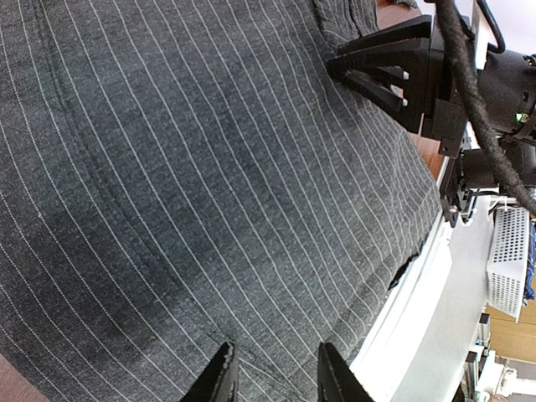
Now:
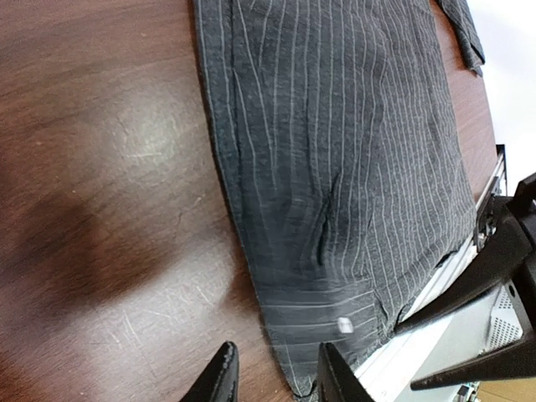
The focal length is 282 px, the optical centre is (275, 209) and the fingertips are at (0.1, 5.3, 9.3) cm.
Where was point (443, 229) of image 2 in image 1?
[384, 250]
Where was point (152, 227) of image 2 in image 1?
out of view
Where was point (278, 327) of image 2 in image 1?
out of view
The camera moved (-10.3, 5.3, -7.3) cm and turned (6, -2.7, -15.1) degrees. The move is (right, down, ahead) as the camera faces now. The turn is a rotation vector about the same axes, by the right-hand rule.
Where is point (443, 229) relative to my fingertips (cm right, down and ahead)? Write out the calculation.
Same point in image 1: (384, 250)
Lens distortion: large, but it has little effect on this depth
Without the rotation = (384, 250) rotated by (-6, 2.7, 15.1) degrees = (383, 312)
Parallax in y = 312 - 229 = 83 px
Pixels from centre = 312 - 209 = 103 px
Depth = (focal length * move down - pixels from centre * move ahead) / parallax = (282 * 5.3 - 103 * (-7.3)) / 83 = (1494.6 - (-751.9)) / 83 = 2246.5 / 83 = 27.1 cm
Right of the camera ~ 18.5 cm
Down from the camera ~ 2.1 cm
From the fingertips = (right, down, depth) - fingertips = (18.5, 2.1, 27.1) - (0.1, 5.3, 9.3) = (18.4, -3.2, 17.8) cm
Is that point where the fingertips would close? no
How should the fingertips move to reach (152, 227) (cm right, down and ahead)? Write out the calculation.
Same point in image 1: out of view, so can't triangulate
Depth by eye ~ 13.0 cm
Right of the camera ~ -6.0 cm
Down from the camera ~ 0.9 cm
From the fingertips = (right, down, depth) - fingertips = (-6.0, 0.9, 13.0) - (0.1, 5.3, 9.3) = (-6.1, -4.4, 3.7) cm
Is that point where the fingertips would close? no
